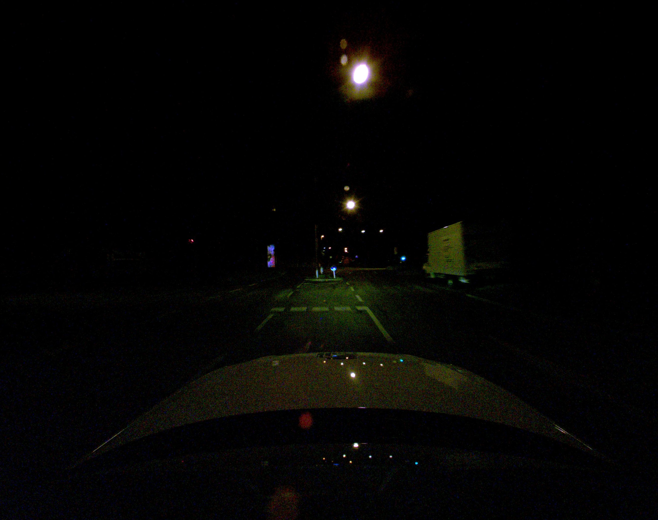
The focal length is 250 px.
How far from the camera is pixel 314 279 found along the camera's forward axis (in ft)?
60.7

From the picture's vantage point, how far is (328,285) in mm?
14564

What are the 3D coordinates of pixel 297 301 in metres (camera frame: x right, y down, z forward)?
(-1.34, 1.57, 9.07)

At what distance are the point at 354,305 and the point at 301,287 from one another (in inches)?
250

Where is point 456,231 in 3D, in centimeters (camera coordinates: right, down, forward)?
(541, -117, 1087)

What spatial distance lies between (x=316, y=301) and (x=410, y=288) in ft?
19.0

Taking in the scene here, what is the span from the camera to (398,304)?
326 inches

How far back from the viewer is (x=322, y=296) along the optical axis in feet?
34.0

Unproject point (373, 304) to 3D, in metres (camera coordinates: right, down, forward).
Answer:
(1.34, 1.52, 8.34)

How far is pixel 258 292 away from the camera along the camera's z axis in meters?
11.9

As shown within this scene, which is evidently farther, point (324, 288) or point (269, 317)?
point (324, 288)

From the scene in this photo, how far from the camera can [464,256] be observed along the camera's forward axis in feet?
33.7

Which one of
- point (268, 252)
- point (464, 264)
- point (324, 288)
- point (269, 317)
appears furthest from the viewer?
point (268, 252)

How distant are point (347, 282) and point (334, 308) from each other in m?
8.29

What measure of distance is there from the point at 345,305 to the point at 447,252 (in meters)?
6.53

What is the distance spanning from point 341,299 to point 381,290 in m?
3.25

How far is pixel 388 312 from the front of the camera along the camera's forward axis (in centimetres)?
710

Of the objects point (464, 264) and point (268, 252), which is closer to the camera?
point (464, 264)

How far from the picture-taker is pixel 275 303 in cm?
883

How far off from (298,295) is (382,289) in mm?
4179

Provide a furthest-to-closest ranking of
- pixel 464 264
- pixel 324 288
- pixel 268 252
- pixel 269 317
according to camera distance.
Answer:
pixel 268 252, pixel 324 288, pixel 464 264, pixel 269 317

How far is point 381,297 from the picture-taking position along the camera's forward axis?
9558 mm
